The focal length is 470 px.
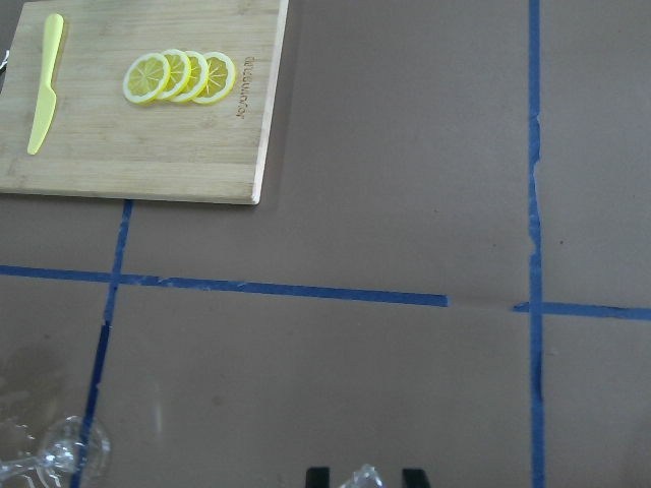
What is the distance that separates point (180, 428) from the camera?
0.42 meters

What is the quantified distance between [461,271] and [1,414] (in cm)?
46.2

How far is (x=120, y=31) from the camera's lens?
52.7 centimetres

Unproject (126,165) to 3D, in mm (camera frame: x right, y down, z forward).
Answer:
(-206, -79, 483)

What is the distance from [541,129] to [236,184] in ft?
0.95

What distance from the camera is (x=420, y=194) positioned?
1.433ft

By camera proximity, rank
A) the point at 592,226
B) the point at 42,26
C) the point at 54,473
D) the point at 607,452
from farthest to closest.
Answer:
the point at 42,26
the point at 54,473
the point at 592,226
the point at 607,452

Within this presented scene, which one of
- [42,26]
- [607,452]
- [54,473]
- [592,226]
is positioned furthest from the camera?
[42,26]

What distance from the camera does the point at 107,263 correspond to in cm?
47.8

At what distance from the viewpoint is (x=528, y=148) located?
1.410ft

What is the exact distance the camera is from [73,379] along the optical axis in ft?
1.49

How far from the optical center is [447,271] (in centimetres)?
41.5

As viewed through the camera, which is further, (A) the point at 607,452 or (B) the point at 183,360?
(B) the point at 183,360

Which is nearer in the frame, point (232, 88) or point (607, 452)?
point (607, 452)

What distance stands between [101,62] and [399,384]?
464 millimetres

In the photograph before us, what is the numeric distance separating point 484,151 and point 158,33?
14.63 inches

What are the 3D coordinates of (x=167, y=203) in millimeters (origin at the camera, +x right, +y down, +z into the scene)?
(-164, -40, 483)

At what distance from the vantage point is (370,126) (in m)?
0.46

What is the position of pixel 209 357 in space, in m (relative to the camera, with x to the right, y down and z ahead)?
(-0.109, 0.106, 0.435)

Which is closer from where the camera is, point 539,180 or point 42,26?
point 539,180

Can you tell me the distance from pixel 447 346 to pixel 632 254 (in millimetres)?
172

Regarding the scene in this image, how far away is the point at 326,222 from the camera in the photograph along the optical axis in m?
0.45

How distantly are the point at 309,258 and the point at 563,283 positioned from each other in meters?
0.22
